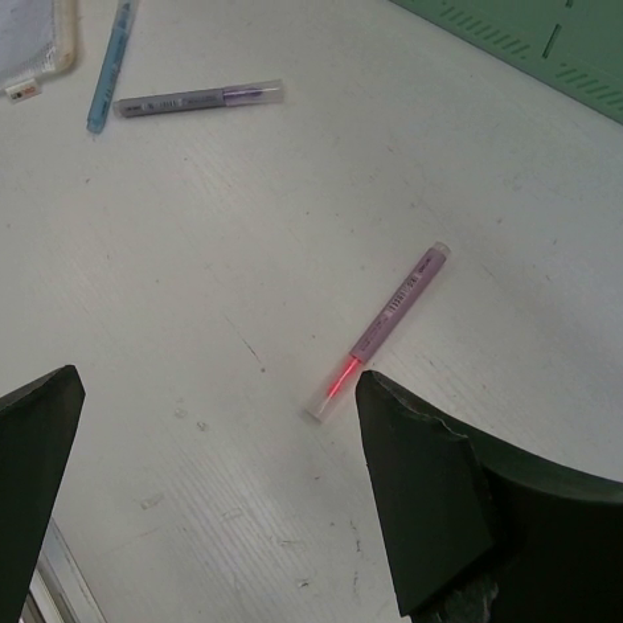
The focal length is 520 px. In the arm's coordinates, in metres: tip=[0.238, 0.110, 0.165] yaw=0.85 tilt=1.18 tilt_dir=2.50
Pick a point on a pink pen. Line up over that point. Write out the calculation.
Pink pen: at (340, 382)
Going straight down, the gripper lands at: (282, 428)
Error right in the image ≈ 0.034 m
Error up in the image ≈ 0.023 m
Image right, in the arm's axes = (cos(yaw), sin(yaw)) = (cos(0.85), sin(0.85)) = (0.660, 0.751)
Image up, in the arm's axes = (-sin(yaw), cos(yaw)) = (-0.751, 0.660)
Move = error right × image right + error up × image up = 0.034 × (0.660, 0.751) + 0.023 × (-0.751, 0.660) = (0.005, 0.041) m
Goal = tip + move = (0.238, 0.110) + (0.005, 0.041) = (0.243, 0.151) m
Length of the move = √(0.005² + 0.041²) = 0.041 m
Lined up already (within 0.02 m)? 0.041 ≥ 0.02, so no
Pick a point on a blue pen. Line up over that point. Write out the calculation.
Blue pen: at (102, 98)
Going straight down, the gripper lands at: (282, 428)
Error right in the image ≈ -0.122 m
Error up in the image ≈ 0.231 m
Image right, in the arm's axes = (cos(yaw), sin(yaw)) = (cos(0.85), sin(0.85)) = (0.660, 0.751)
Image up, in the arm's axes = (-sin(yaw), cos(yaw)) = (-0.751, 0.660)
Move = error right × image right + error up × image up = -0.122 × (0.660, 0.751) + 0.231 × (-0.751, 0.660) = (-0.254, 0.061) m
Goal = tip + move = (0.238, 0.110) + (-0.254, 0.061) = (-0.016, 0.171) m
Length of the move = √((-0.254)² + 0.061²) = 0.261 m
Lined up already (within 0.02 m)? 0.261 ≥ 0.02, so no
